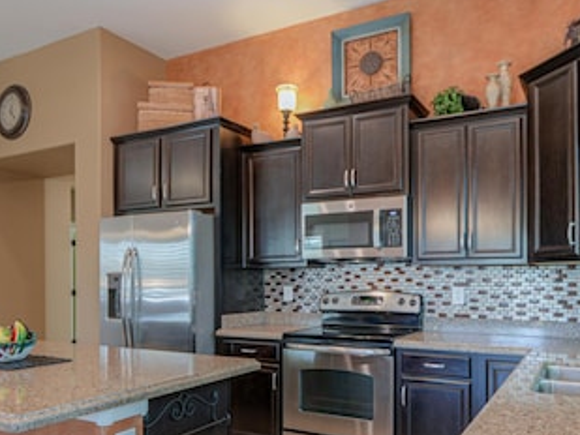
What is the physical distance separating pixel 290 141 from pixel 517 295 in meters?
1.88

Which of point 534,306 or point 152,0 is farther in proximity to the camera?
point 152,0

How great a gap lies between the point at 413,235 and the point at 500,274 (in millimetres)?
615

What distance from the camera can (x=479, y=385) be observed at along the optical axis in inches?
109

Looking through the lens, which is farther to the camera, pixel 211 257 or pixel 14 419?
pixel 211 257

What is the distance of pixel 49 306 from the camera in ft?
19.4

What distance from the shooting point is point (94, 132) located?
4320 millimetres

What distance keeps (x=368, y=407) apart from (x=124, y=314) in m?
1.89

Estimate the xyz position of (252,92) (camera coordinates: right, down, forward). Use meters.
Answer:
(-0.31, -1.01, 4.51)

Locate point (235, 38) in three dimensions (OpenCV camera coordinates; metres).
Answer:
(-0.45, -1.47, 4.61)

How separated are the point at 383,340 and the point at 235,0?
2.64 metres

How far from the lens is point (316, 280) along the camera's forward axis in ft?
13.1

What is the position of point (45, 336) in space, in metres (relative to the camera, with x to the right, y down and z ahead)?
(-2.79, 1.39, 5.94)

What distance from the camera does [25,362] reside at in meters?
2.14

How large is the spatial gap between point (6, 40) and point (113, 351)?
11.2 feet

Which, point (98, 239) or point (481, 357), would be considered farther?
point (98, 239)

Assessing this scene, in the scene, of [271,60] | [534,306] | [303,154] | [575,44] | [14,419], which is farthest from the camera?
[271,60]

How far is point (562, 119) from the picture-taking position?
271 cm

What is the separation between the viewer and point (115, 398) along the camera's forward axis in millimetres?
1519

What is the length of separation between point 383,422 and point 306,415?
20.2 inches

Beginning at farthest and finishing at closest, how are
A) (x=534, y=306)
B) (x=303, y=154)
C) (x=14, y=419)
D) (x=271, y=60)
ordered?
1. (x=271, y=60)
2. (x=303, y=154)
3. (x=534, y=306)
4. (x=14, y=419)

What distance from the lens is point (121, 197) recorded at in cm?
433

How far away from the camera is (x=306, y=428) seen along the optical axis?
127 inches
